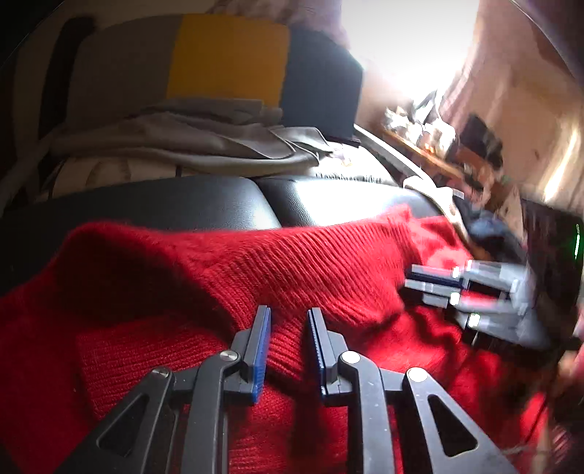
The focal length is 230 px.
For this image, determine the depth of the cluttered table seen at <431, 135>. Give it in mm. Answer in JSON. {"estimate_mm": 1003}
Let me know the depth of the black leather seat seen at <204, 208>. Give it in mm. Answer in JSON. {"estimate_mm": 214}
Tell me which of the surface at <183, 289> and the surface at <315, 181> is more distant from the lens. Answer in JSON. {"estimate": "surface at <315, 181>"}
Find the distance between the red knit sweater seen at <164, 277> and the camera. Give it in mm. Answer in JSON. {"estimate_mm": 102}
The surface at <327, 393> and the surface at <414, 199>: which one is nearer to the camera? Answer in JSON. {"estimate": "surface at <327, 393>"}
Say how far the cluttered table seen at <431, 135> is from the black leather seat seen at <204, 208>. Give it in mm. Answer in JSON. {"estimate_mm": 1398}
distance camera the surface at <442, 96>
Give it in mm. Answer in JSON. {"estimate_mm": 978}
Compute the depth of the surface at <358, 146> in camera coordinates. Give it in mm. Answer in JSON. {"estimate_mm": 768}
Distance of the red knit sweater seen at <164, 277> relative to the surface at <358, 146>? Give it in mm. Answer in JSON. {"estimate_mm": 862}
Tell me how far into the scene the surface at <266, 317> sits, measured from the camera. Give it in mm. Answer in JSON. {"estimate_mm": 105}
